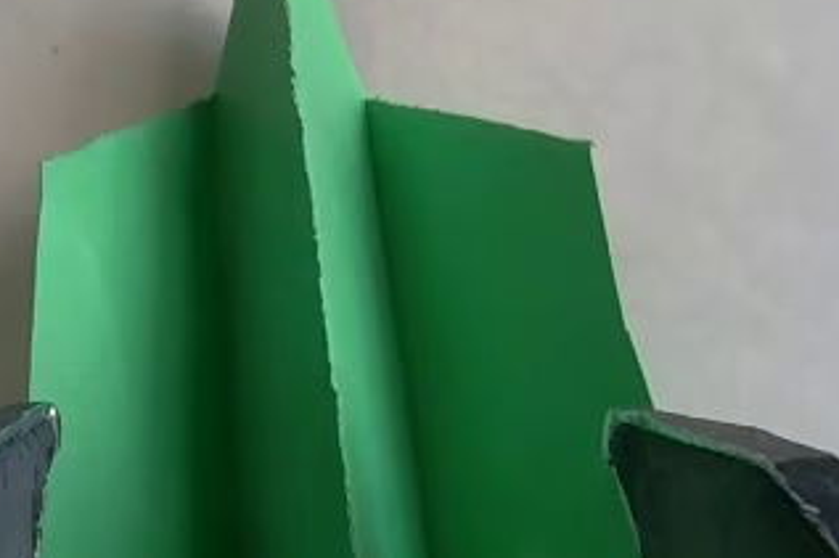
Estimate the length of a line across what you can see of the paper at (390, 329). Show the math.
Actual size: about 7.3 cm
Opposite edges: (35, 367), (617, 305)
Size in pixels = sqrt((617 - 35)^2 + (367 - 305)^2) = 585 px
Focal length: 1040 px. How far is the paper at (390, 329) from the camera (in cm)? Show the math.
Distance from the camera = focal length * actual size / size in pixels = 1040 * 7.3 / 585 = 13.0 cm
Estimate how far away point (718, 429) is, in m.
0.088
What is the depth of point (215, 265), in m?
0.161
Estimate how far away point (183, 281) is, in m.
0.154
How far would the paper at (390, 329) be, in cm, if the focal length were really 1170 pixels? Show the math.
Distance from the camera = focal length * actual size / size in pixels = 1170 * 7.3 / 585 = 14.6 cm
